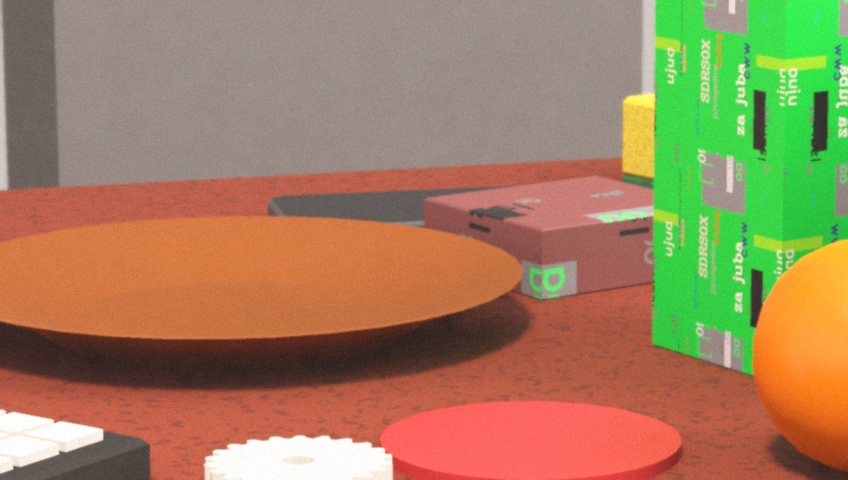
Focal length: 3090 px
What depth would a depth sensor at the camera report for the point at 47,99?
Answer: 223.8 centimeters from the camera.
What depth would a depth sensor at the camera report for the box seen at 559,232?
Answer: 113.2 centimeters from the camera.
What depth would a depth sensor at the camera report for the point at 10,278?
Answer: 111.2 centimeters from the camera.
